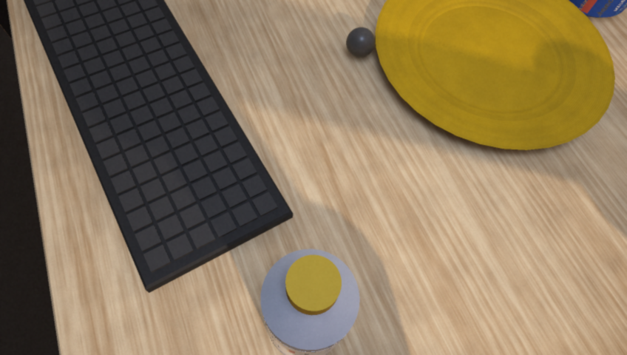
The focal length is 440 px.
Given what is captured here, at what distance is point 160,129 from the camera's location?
40.0 centimetres

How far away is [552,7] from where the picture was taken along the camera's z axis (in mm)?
502

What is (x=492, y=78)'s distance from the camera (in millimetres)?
461

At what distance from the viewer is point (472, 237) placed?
38.4 cm

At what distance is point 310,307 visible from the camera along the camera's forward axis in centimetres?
22.8

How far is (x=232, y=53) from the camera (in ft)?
1.52

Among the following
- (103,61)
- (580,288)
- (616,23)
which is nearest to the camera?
(580,288)

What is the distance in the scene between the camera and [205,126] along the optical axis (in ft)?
1.33

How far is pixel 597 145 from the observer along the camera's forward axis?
0.43 meters

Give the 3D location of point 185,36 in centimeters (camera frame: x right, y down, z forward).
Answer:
(-13.2, -14.6, 45.4)

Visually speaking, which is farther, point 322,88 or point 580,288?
point 322,88

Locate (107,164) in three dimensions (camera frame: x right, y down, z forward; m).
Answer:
(-0.177, -0.011, 0.378)

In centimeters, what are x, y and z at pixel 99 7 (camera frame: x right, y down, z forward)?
(-22.6, -18.0, 46.4)

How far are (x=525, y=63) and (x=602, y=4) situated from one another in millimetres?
123

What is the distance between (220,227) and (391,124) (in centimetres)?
19.4

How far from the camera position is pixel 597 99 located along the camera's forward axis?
0.44 m

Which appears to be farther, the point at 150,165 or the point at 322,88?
the point at 322,88

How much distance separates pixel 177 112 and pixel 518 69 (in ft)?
1.17

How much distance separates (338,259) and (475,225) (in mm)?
171

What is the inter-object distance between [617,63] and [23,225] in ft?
2.39

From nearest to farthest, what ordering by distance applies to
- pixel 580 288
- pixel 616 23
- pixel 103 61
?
pixel 580 288, pixel 103 61, pixel 616 23

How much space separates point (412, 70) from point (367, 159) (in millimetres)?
112

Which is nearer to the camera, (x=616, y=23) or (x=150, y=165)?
(x=150, y=165)
